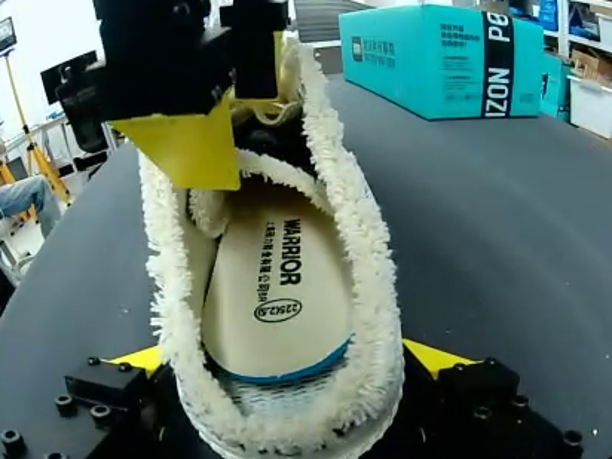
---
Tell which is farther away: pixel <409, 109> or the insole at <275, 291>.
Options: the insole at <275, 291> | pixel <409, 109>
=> pixel <409, 109>
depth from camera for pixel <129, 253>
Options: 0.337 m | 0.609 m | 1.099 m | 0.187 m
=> 0.187 m
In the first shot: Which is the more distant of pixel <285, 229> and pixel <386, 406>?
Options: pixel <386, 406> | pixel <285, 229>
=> pixel <285, 229>
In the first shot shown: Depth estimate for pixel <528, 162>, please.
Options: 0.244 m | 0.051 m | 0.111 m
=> 0.244 m
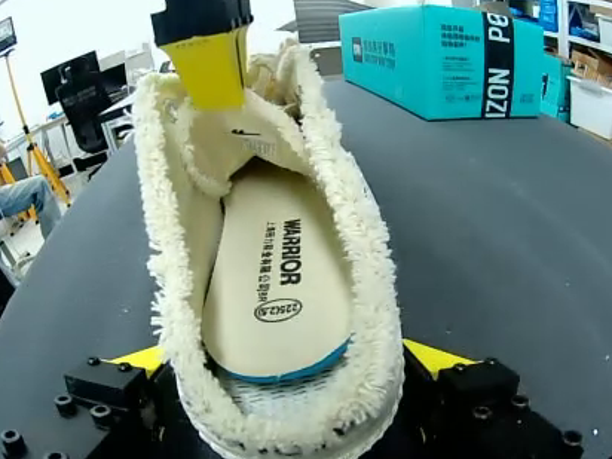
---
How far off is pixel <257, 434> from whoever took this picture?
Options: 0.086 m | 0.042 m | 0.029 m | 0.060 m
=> 0.060 m
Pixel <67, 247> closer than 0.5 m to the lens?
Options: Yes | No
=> Yes
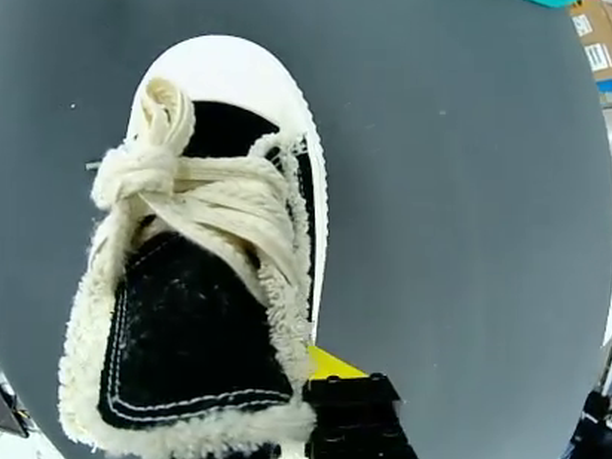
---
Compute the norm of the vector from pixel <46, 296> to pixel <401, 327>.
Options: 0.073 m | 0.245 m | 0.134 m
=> 0.245 m
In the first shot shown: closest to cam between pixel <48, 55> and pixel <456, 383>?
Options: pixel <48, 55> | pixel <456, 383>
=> pixel <456, 383>
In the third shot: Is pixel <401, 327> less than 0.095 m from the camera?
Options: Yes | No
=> No
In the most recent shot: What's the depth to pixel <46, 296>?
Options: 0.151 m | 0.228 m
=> 0.151 m
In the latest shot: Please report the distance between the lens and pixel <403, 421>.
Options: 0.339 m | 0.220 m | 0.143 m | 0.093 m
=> 0.220 m
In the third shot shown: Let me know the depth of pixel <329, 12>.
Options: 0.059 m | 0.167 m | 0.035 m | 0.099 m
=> 0.167 m
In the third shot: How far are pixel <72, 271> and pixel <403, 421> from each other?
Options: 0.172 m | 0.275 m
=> 0.275 m
